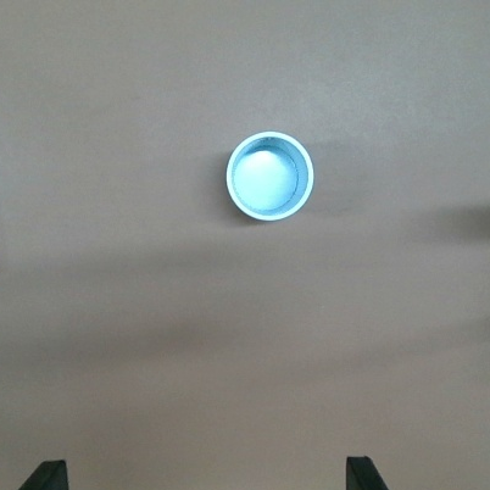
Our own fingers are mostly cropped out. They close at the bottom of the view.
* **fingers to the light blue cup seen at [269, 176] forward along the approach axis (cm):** 41.4
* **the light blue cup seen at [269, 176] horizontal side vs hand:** right
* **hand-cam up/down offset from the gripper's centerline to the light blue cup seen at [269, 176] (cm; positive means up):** 15.3
